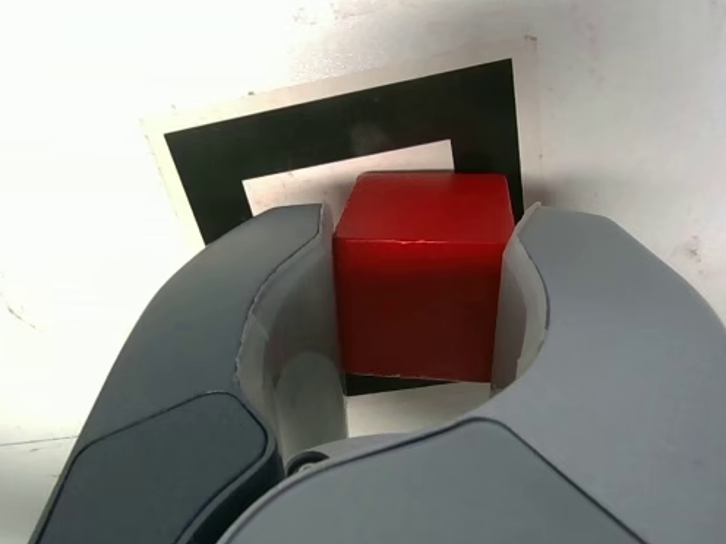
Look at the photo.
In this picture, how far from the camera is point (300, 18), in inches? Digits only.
5.7
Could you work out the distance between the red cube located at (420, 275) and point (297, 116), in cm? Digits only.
6.5
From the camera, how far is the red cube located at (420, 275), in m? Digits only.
0.121
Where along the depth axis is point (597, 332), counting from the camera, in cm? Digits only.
7.7
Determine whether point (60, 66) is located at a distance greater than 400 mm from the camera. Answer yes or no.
No
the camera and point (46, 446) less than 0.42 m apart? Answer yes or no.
Yes
